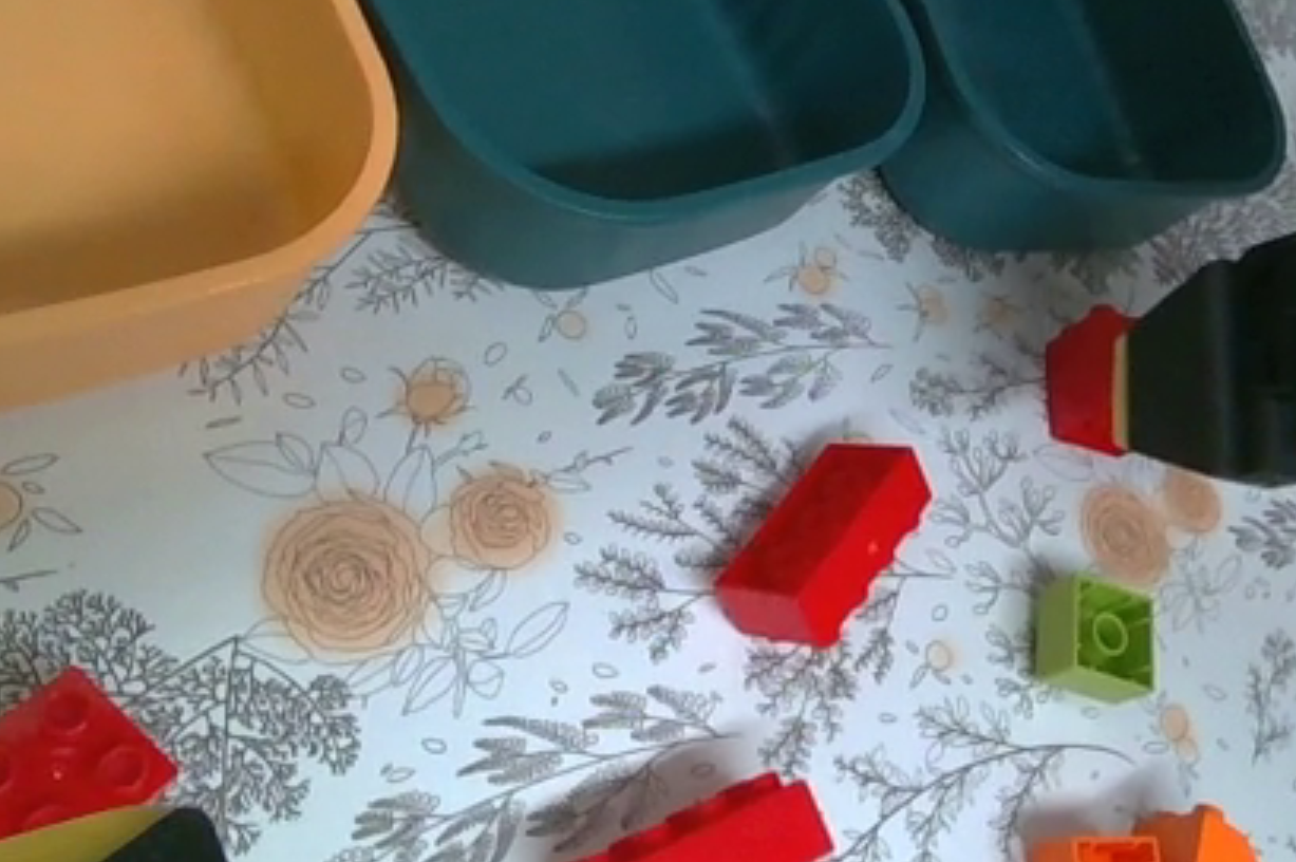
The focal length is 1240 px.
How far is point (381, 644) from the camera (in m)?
0.30
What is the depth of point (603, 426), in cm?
35.3
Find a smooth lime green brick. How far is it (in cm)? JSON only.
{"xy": [1091, 625], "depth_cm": 38.1}
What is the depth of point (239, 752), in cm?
27.5
